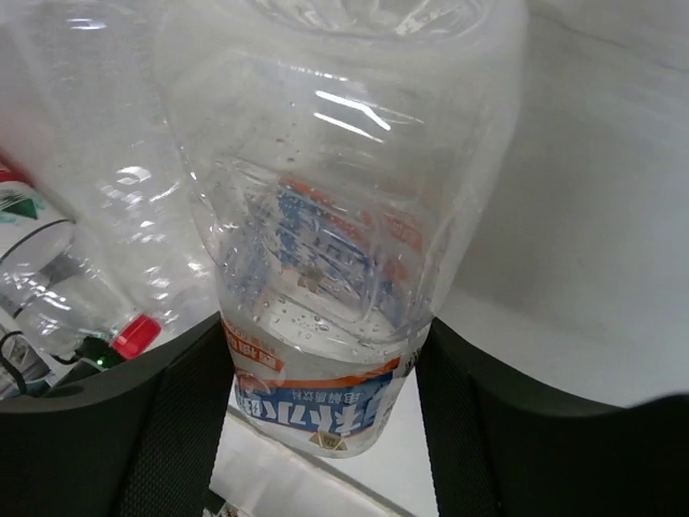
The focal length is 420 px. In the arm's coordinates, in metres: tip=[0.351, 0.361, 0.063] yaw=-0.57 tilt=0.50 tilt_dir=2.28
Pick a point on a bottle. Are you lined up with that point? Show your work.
Bottle: pixel (342, 128)
Going straight down, the gripper lands at: (326, 311)
Offset right in the picture ≈ -0.016 m (as if seen from straight overhead; perspective puts the point's pixel right of the landing spot)
Offset up in the picture ≈ 0.048 m
Picture right, in the arm's axes = (cos(yaw), sin(yaw)) = (cos(-0.57), sin(-0.57)) = (0.842, -0.540)
Picture up, in the arm's axes = (-sin(yaw), cos(yaw)) = (0.540, 0.842)
Move = offset right × picture right + offset up × picture up = -0.016 × (0.842, -0.540) + 0.048 × (0.540, 0.842) = (0.012, 0.049) m
New position = tip + move = (0.351, 0.361) + (0.012, 0.049) = (0.363, 0.410) m
Distance to move = √(0.012² + 0.049²) = 0.050 m
Lined up (within 0.02 m)? 0.050 ≥ 0.02, so no
